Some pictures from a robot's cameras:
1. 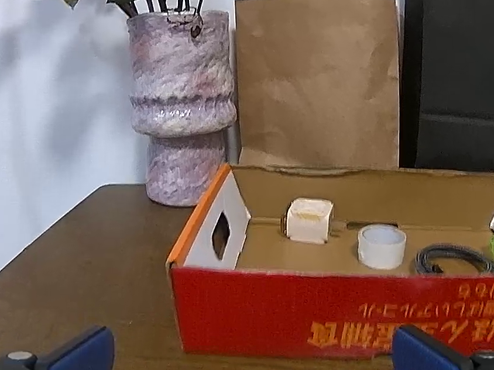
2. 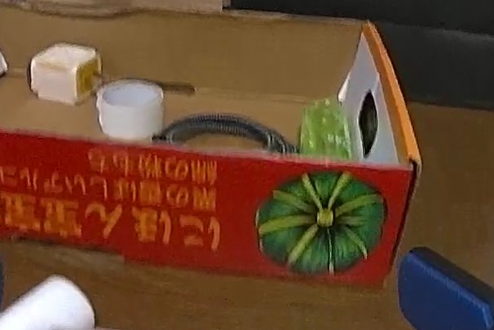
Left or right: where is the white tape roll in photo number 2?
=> left
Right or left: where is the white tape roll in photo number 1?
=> right
